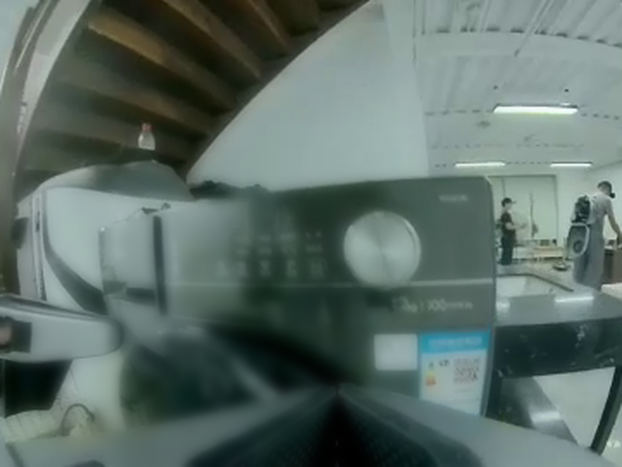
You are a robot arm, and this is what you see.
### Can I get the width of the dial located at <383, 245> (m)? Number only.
0.066

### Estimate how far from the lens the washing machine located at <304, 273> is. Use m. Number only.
0.250

